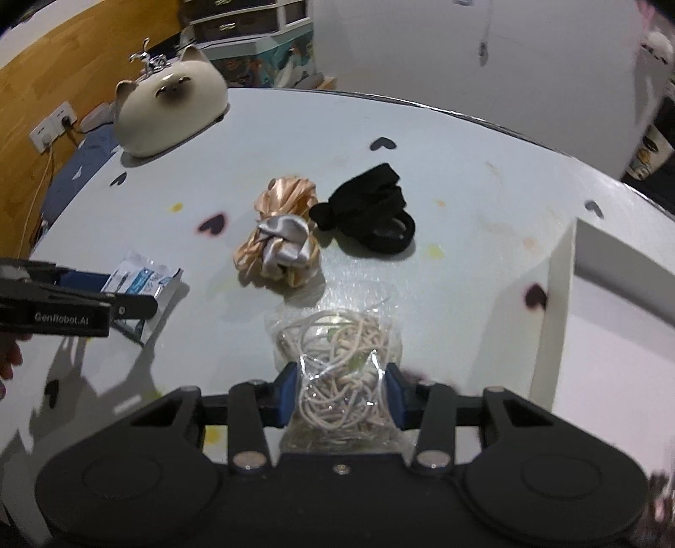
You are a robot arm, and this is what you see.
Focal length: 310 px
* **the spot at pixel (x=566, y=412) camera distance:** 6.8 in
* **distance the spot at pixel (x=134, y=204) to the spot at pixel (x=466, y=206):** 14.7 in
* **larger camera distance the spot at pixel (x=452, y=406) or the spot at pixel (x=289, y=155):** the spot at pixel (x=289, y=155)
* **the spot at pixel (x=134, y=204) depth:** 12.1 in
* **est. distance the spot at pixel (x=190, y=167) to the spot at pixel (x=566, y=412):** 17.9 in
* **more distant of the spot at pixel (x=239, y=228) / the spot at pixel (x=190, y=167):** the spot at pixel (x=190, y=167)
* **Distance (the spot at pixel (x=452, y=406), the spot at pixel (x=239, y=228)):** 9.8 in
